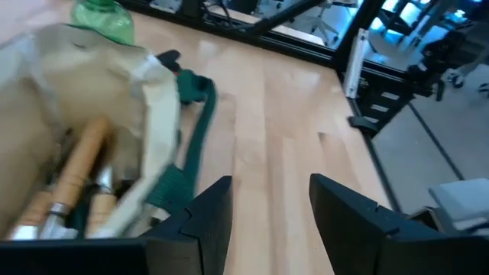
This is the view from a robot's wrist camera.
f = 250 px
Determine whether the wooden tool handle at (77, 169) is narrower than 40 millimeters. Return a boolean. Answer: True
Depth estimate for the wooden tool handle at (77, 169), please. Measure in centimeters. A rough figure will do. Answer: 19 centimeters from the camera.
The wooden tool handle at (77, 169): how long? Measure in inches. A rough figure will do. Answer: Looks like 3 inches.
